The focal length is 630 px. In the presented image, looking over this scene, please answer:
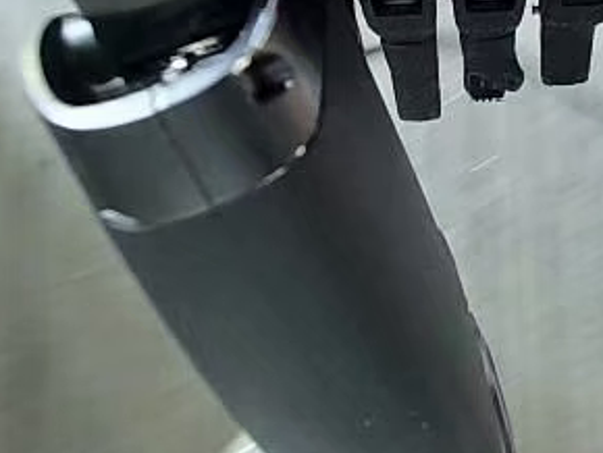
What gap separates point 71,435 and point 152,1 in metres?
0.733

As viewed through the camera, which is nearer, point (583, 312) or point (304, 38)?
point (304, 38)

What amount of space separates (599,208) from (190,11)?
614mm

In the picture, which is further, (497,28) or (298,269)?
(497,28)

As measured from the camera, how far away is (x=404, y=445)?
93mm

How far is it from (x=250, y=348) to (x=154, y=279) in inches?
0.56

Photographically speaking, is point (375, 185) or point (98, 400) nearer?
point (375, 185)

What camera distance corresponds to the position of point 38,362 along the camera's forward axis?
2.416 ft

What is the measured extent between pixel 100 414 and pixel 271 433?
671 mm

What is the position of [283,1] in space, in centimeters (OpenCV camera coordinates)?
(-0.2, -2.3, 6.3)

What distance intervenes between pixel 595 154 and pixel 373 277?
1.955ft

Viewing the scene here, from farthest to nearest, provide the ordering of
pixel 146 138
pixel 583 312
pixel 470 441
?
pixel 583 312 > pixel 470 441 > pixel 146 138

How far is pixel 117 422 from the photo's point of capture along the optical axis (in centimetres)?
71.1

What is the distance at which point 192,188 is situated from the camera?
6.7 cm

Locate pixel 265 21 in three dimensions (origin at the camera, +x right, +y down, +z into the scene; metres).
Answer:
(-0.004, -0.020, 0.061)

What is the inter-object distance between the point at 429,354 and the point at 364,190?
0.028 metres

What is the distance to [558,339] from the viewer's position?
0.602 m

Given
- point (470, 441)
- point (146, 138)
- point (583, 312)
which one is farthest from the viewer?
point (583, 312)

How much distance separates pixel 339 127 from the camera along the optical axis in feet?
0.231

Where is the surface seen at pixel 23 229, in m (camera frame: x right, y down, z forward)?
(-0.291, -0.001, 0.746)

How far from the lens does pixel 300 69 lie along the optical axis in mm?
64

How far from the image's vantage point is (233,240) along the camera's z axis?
0.070 metres

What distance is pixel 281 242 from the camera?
71mm
